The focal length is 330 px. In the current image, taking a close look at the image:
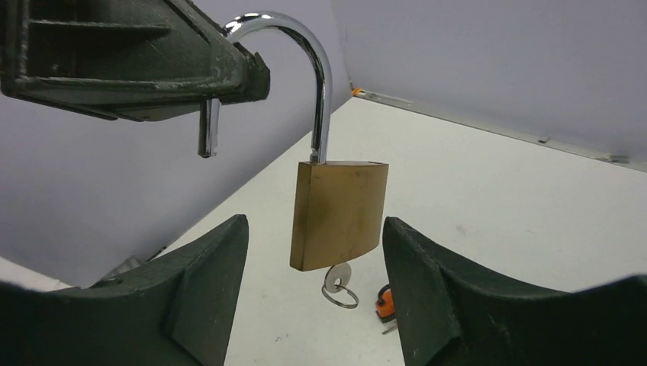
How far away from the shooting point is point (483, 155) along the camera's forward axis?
0.668 meters

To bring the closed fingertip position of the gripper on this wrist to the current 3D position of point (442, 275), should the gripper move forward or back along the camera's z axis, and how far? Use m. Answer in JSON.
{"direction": "back", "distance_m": 0.068}

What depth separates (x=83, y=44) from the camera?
0.407 ft

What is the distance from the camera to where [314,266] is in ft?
0.500

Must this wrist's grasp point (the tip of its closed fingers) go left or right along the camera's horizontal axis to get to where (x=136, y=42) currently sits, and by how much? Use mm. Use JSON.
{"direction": "left", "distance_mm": 65}

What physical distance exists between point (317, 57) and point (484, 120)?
2.359ft

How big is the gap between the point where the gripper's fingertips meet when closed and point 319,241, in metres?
0.009

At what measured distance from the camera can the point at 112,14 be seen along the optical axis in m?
0.124

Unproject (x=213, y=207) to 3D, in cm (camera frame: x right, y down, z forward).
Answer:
(-27.4, 6.4, 84.0)

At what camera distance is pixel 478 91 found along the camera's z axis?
2.362 feet

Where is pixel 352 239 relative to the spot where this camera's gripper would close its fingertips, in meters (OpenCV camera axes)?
(0.019, 0.010, 0.015)

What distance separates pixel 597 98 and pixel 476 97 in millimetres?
219

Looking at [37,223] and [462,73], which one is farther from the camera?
[462,73]

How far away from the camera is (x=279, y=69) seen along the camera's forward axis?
82.7 cm

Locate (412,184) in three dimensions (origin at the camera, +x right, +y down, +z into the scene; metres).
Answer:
(0.184, 0.003, 0.668)

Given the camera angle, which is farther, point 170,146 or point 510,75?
point 170,146

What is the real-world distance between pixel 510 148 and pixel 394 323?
42.8cm

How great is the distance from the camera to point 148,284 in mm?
72

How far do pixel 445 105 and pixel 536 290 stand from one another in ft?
2.649

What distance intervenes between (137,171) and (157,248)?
199 millimetres

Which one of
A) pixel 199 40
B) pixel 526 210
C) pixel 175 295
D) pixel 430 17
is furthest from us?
pixel 430 17

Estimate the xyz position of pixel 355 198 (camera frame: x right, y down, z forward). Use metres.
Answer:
(0.017, 0.008, 0.161)

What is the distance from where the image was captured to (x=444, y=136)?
0.741 m

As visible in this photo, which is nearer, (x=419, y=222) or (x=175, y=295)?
(x=175, y=295)

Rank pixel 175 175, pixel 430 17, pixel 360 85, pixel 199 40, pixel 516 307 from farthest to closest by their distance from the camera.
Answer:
pixel 360 85 → pixel 175 175 → pixel 430 17 → pixel 199 40 → pixel 516 307

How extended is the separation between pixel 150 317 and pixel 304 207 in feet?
0.286

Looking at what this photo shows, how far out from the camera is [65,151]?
0.586 meters
